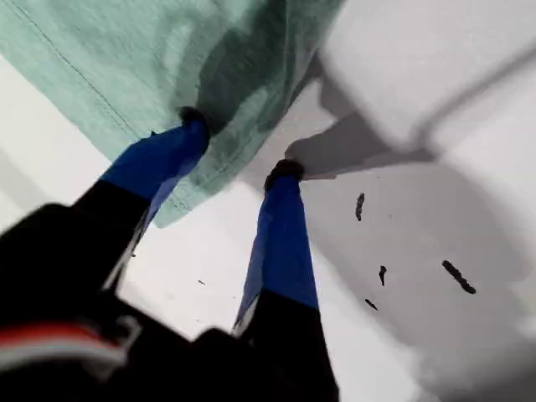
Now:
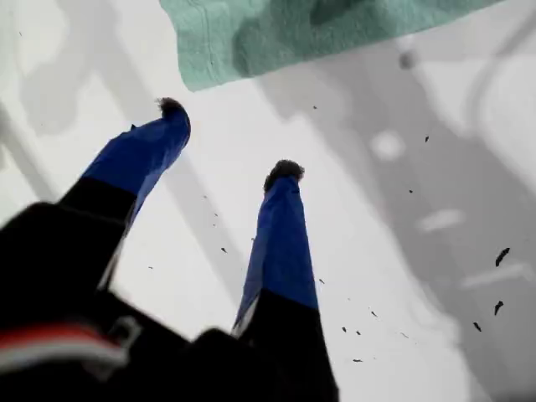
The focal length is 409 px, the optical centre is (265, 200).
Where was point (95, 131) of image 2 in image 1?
out of view
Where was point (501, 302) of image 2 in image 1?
[380, 266]
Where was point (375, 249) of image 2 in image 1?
[233, 232]
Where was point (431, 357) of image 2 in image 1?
[343, 349]
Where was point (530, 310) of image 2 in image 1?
[414, 269]
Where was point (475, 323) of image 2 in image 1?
[366, 299]
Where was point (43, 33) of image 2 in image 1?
out of view
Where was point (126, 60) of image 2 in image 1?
out of view
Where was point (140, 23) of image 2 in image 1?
out of view
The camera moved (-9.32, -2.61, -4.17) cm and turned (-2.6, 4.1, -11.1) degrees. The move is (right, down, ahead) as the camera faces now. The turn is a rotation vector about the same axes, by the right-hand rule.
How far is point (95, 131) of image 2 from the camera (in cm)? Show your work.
In image 1: out of view, so can't triangulate
Depth ≈ 28.5 cm
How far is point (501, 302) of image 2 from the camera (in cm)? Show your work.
In image 1: (380, 266)
Lens distortion: small
Without the rotation = (380, 266) rotated by (2.6, -4.1, 11.1) degrees = (336, 264)
Parallax in x = 336 − 501 = -165 px
Pixels from centre = 336 − 265 = 71 px
Depth = (focal length × move right − pixels from centre × move ahead) / parallax = (409 × (-9.32) − 71 × (-4.17)) / (-165) = (-3811.88 − (-296.07)) / (-165) = -3515.81 / (-165) = 21.3 cm
